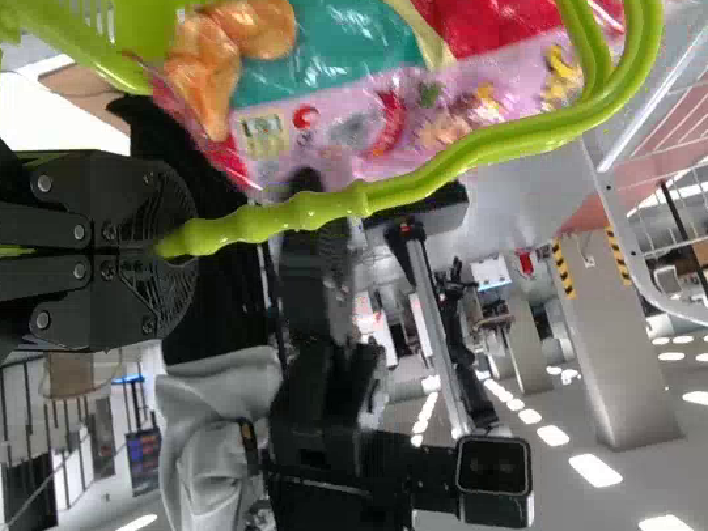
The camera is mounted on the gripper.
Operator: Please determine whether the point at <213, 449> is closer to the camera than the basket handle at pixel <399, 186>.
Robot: No.
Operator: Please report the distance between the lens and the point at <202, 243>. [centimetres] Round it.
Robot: 19 cm.
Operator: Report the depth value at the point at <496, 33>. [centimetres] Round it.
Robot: 25 cm.
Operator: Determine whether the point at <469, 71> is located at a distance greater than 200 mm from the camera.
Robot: Yes.
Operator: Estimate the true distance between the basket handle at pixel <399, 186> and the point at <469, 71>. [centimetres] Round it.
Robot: 10 cm.
